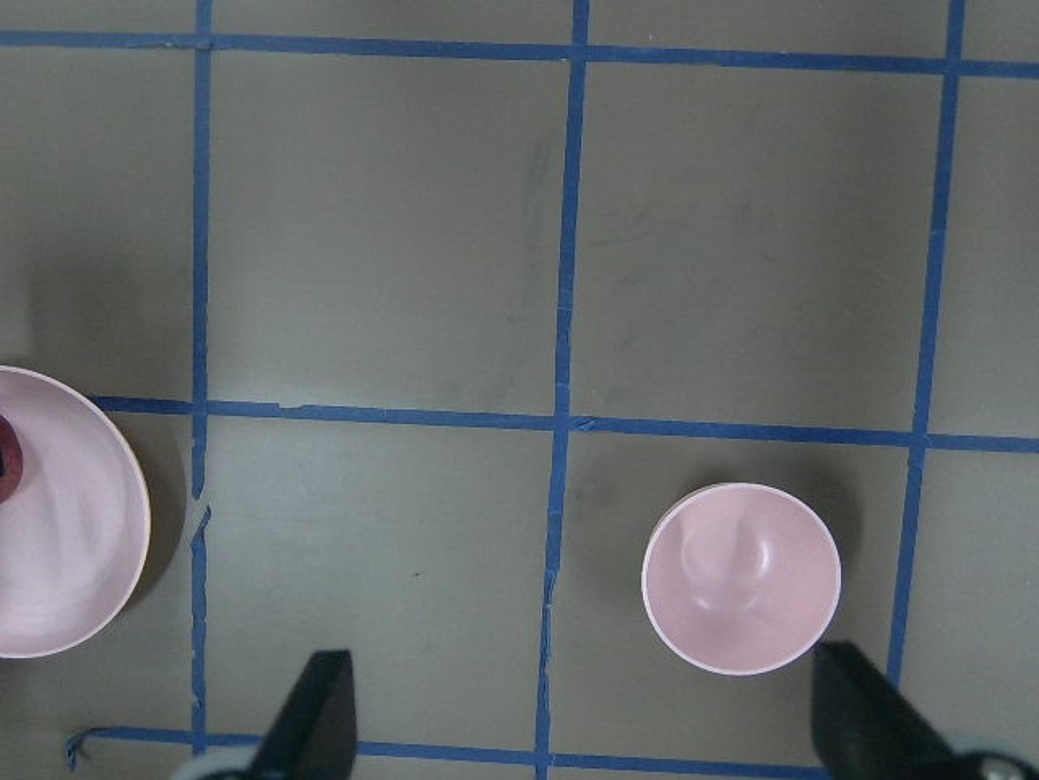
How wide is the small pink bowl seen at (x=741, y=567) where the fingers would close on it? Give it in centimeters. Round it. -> 12 cm, roughly.
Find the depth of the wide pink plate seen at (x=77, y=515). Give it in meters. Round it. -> Around 0.52 m.
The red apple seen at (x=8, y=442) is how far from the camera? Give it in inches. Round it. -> Depth: 19 in.
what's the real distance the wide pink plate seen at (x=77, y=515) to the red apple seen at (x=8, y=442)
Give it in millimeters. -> Estimated: 66 mm.
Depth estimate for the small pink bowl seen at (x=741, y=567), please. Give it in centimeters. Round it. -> About 51 cm from the camera.
